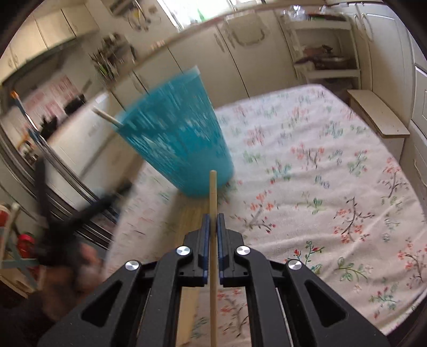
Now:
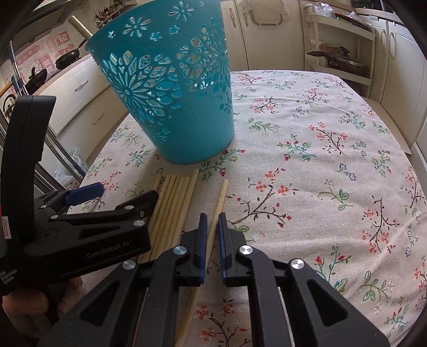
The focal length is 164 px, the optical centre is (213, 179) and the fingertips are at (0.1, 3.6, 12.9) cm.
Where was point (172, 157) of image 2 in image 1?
[190, 195]
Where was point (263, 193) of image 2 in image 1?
[255, 211]
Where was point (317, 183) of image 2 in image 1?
[296, 197]
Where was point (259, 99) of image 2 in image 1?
[250, 132]
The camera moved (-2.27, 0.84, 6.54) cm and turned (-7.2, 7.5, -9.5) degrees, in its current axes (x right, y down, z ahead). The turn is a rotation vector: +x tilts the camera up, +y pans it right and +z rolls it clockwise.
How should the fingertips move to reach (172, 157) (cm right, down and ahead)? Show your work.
Match in image 1: (190, 195)
Lens distortion: too large to triangulate
Depth by eye ≈ 17.2 cm
Right of the camera = (x − centre x) × depth ÷ focal length = (172 − 213) × 17.2 ÷ 164 = -4.3 cm
Down from the camera = (y − centre y) × depth ÷ focal length = (157 − 179) × 17.2 ÷ 164 = -2.3 cm
Offset = (right, down, depth) − fingertips = (-4.3, -2.3, 17.2) − (0.1, 3.6, 12.9) = (-4.4, -5.9, 4.3) cm
Is that point where the fingertips would close? no
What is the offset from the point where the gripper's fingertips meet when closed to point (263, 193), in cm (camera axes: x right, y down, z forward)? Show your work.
Match in image 1: (255, 211)
Lens distortion: small
Without the rotation = (255, 211) rotated by (7.2, -7.5, 9.5) degrees = (228, 194)
Disparity in x = 228 − 263 = -35 px
Pixels from centre = 228 − 213 = 15 px
Depth = (focal length × move right − pixels from centre × move ahead) ÷ disparity = (164 × (-2.27) − 15 × 6.54) ÷ (-35) = (-372.28 − 98.1) ÷ (-35) = -470.38 ÷ (-35) = 13.4 cm
Right of the camera = (x − centre x) × depth ÷ focal length = (263 − 213) × 13.4 ÷ 164 = 4.1 cm
Down from the camera = (y − centre y) × depth ÷ focal length = (193 − 179) × 13.4 ÷ 164 = 1.1 cm
Offset = (right, down, depth) − fingertips = (4.1, 1.1, 13.4) − (0.1, 3.6, 12.9) = (4.0, -2.5, 0.5) cm
Is that point where the fingertips would close? no
